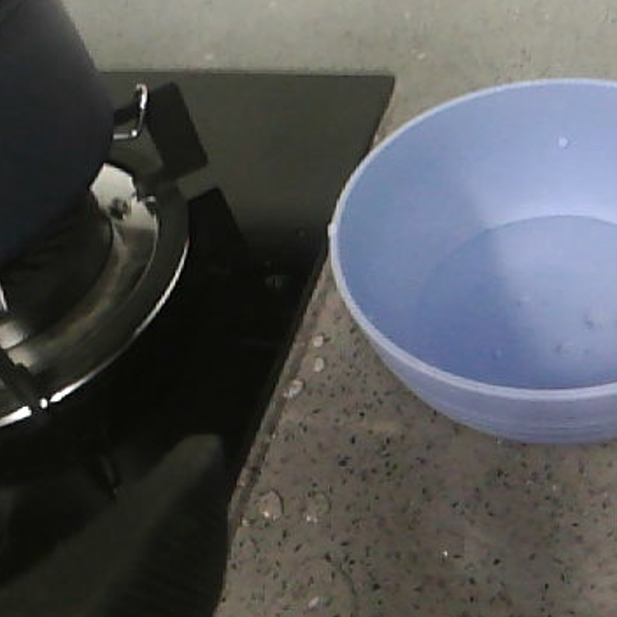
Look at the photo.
[request] Tell me how much farther the gripper must advance to line up with the light blue bowl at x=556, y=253.
[reply] 23 cm.
[request] How far is the light blue bowl displaced sideways from the gripper fingers?
[reply] Right 5 cm.
